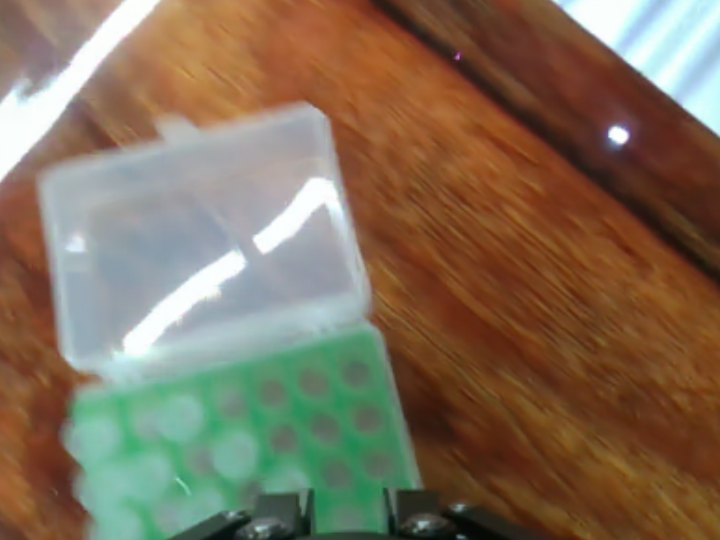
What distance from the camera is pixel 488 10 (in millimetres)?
469

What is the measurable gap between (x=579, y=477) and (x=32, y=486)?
0.298 meters

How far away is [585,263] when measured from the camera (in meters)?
0.457

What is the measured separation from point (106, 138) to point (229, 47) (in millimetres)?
86

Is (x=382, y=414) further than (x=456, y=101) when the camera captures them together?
No

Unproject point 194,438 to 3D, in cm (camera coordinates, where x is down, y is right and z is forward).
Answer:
(6.4, -6.3, 32.1)

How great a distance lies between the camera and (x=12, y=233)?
47.4 cm

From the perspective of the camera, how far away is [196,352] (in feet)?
1.105

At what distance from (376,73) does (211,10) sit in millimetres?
101

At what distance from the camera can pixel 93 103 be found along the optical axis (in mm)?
476

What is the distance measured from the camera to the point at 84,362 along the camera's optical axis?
343 millimetres

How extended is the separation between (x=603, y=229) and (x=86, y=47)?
1.006 feet

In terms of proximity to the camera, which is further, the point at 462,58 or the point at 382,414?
the point at 462,58

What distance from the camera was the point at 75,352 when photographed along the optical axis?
34.5 cm

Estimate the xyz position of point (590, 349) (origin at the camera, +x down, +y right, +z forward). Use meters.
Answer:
(0.043, 0.125, 0.454)

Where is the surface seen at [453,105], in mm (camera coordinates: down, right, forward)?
(-91, 52, 466)

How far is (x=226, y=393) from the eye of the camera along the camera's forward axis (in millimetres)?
324

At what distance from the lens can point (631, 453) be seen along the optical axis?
0.450m

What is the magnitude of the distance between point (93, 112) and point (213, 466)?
0.245m

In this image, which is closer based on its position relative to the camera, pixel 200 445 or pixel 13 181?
pixel 200 445
